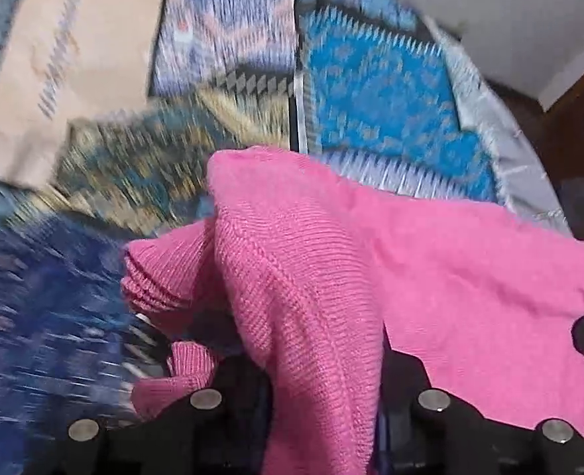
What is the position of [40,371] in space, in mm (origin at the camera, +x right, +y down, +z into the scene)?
(-135, 72, 180)

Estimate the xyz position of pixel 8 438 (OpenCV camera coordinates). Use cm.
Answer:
(-15.0, 10.6, 15.6)

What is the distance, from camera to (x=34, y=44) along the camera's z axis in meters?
0.320

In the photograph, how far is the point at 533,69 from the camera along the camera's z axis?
1.793m

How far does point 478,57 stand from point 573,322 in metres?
1.944

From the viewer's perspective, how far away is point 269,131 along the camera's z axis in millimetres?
357

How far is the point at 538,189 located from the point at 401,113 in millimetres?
299

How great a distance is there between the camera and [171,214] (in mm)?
275

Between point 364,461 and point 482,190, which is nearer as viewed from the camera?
point 364,461

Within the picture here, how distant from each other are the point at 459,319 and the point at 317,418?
89 mm

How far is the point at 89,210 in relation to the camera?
0.781 feet

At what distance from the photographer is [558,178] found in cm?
174.6

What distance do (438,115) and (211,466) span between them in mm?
498

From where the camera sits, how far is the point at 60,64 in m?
0.333

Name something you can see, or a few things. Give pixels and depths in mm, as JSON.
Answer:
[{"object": "pink knit garment", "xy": [453, 284], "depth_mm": 151}, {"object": "patchwork bedspread", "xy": [56, 164], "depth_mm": 310}]

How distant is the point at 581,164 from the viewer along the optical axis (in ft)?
5.661

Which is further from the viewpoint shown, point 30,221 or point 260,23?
point 260,23

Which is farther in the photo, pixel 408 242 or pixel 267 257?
pixel 408 242
